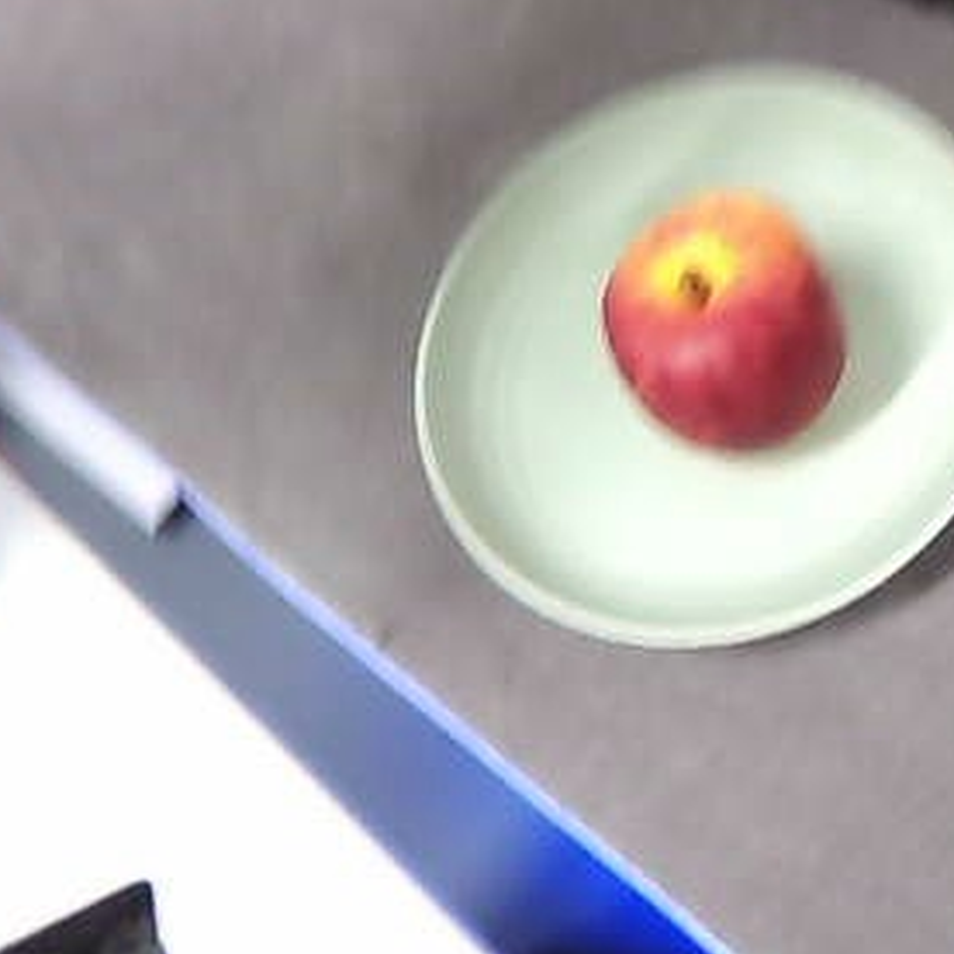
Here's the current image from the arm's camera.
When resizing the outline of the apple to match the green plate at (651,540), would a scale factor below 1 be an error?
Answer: yes
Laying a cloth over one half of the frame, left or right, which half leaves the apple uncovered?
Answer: left
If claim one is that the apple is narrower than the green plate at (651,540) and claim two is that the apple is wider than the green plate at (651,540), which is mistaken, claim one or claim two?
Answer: claim two
